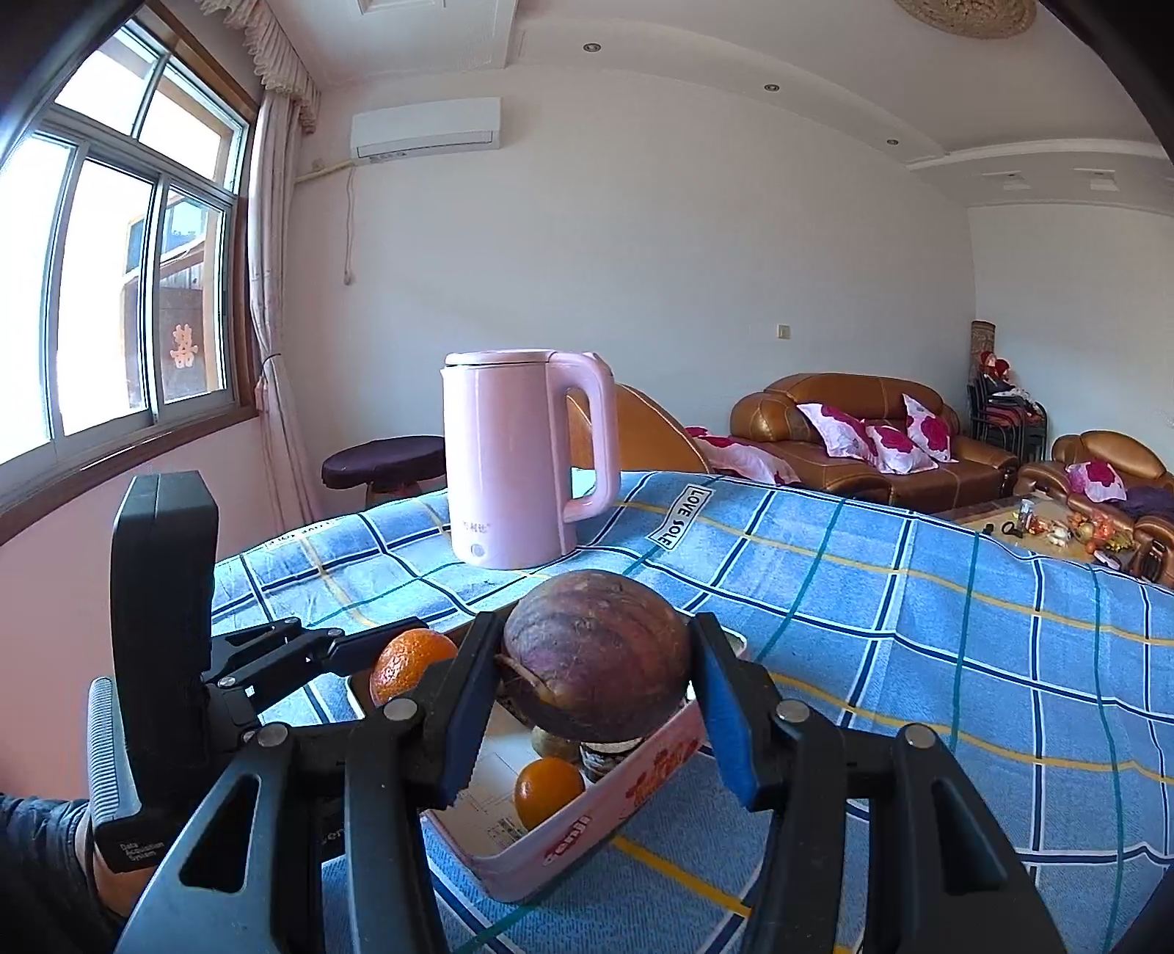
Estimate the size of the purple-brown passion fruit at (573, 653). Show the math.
Real size: about 4.5 cm
Edge pixels: (500, 642), (689, 672)
Size in pixels = sqrt((689 - 500)^2 + (672 - 642)^2) = 191 px
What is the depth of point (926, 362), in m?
2.810
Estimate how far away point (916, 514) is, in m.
0.373
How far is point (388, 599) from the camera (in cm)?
38.8
